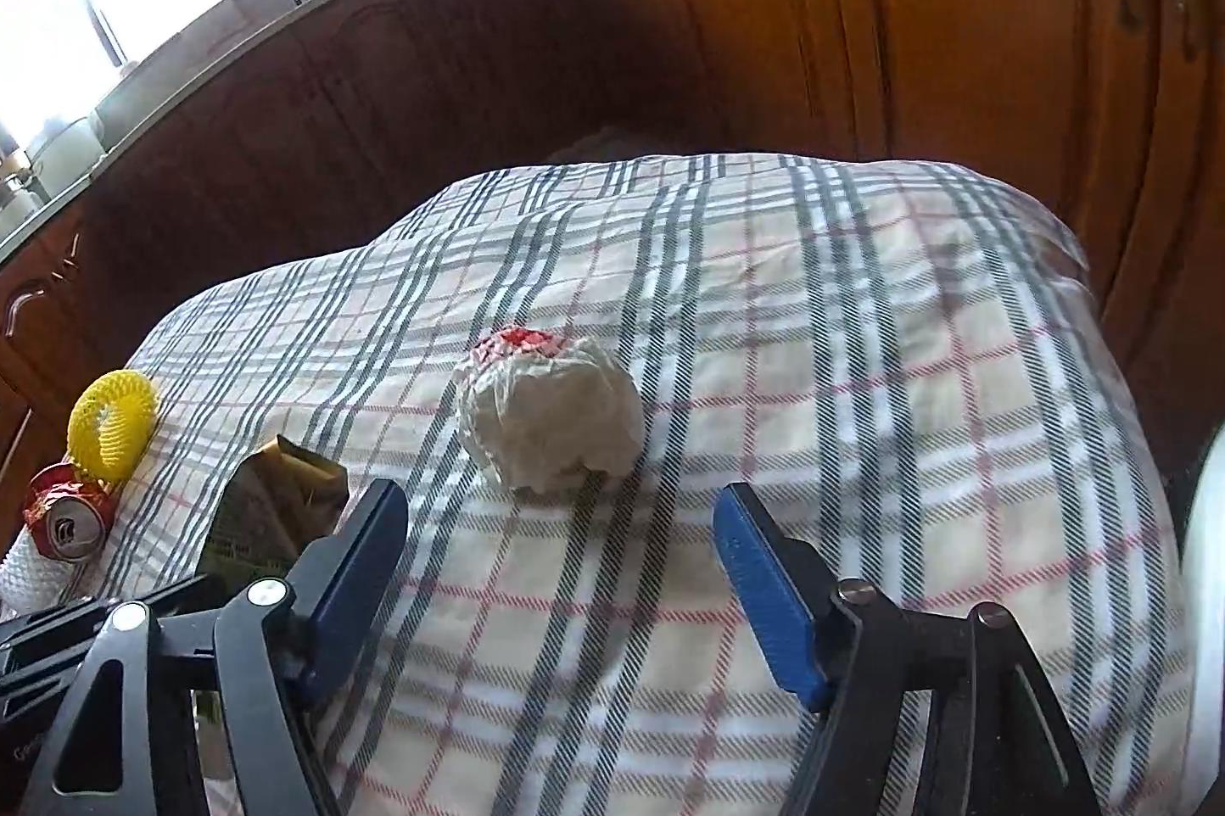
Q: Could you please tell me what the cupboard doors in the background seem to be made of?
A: Brown varnished wood
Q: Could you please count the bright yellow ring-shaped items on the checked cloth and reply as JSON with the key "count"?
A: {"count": 1}
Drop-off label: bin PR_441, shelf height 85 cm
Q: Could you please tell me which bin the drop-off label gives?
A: The label gives bin PR_441.
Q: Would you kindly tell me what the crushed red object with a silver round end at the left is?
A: It appears to be a crushed drink can.
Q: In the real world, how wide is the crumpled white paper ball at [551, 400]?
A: The crumpled white paper ball at [551, 400]: about 5.7 cm.
